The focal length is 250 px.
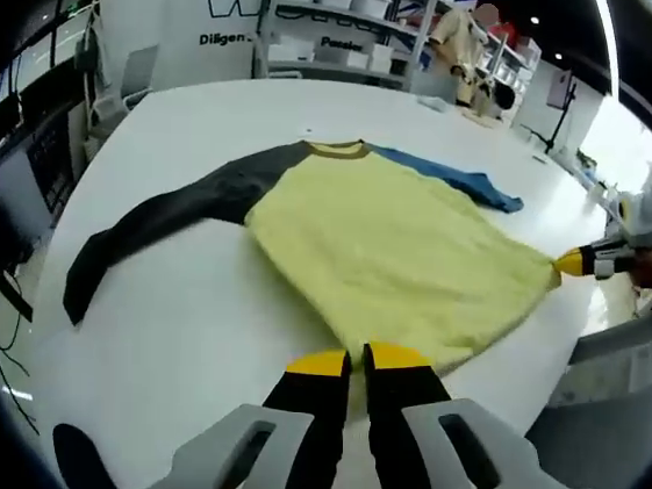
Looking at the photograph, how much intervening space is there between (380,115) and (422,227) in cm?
50.0

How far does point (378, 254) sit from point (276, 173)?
18.4 cm

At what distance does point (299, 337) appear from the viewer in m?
0.182

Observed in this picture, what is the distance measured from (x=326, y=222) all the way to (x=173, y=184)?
0.742 feet

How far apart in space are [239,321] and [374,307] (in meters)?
0.111

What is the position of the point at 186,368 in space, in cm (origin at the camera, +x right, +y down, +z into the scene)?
(-10.9, 9.5, 14.9)

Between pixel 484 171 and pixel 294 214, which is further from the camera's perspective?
pixel 484 171

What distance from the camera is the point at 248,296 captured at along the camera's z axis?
0.201 meters

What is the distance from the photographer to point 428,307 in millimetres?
202

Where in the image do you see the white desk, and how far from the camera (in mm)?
[180, 317], 176 mm

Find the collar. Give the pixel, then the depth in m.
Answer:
(337, 149), 0.398 m

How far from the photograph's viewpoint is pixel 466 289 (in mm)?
218

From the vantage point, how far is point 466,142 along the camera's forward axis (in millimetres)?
638

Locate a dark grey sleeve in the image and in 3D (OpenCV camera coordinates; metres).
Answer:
(157, 218), at (-0.191, -0.027, 0.229)

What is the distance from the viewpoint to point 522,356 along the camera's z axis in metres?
0.178

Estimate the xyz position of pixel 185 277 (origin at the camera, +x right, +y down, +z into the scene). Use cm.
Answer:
(-13.2, 3.1, 20.2)

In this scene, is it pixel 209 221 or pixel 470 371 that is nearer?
pixel 470 371

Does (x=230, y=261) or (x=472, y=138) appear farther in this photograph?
(x=472, y=138)

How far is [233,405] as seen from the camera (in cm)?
13.8

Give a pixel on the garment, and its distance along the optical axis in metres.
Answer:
(401, 253), 0.240 metres

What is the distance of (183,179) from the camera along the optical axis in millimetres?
300
